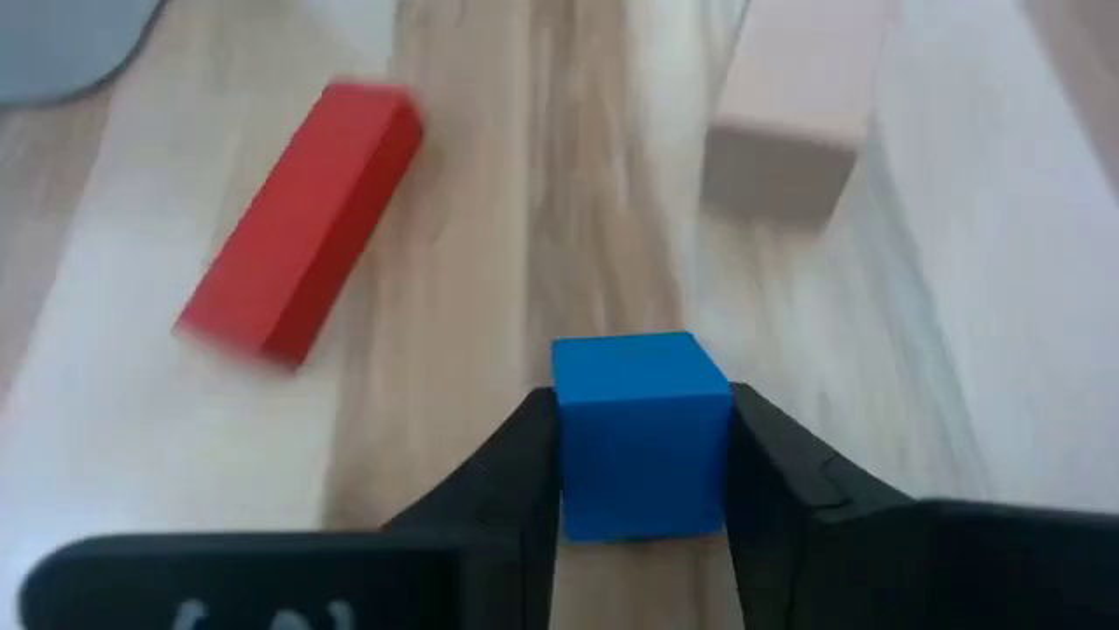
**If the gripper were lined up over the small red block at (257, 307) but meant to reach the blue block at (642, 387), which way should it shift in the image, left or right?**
right

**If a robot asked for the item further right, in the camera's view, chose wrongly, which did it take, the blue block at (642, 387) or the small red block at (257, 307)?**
the small red block

